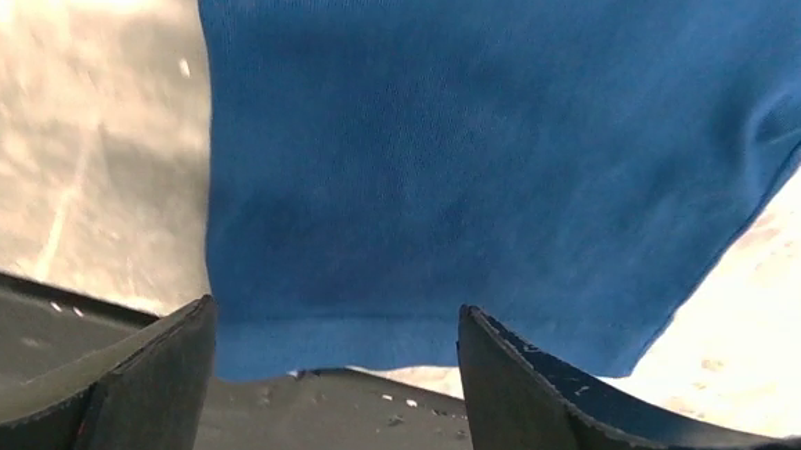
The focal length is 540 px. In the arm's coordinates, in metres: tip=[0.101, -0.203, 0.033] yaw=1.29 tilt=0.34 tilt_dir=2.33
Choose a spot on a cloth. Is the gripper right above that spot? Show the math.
Cloth: at (526, 115)
Spot straight below the gripper: (324, 257)
Error right in the image ≈ 0.058 m
Error up in the image ≈ 0.044 m
Image right, in the arm's axes = (cos(yaw), sin(yaw)) = (cos(1.29), sin(1.29)) = (0.277, 0.961)
Image up, in the arm's axes = (-sin(yaw), cos(yaw)) = (-0.961, 0.277)
Move = error right × image right + error up × image up = 0.058 × (0.277, 0.961) + 0.044 × (-0.961, 0.277) = (-0.026, 0.068) m
Goal = tip + move = (0.101, -0.203) + (-0.026, 0.068) = (0.075, -0.135) m
Length of the move = √((-0.026)² + 0.068²) = 0.073 m
Lined up (within 0.02 m)? 0.073 ≥ 0.02, so no
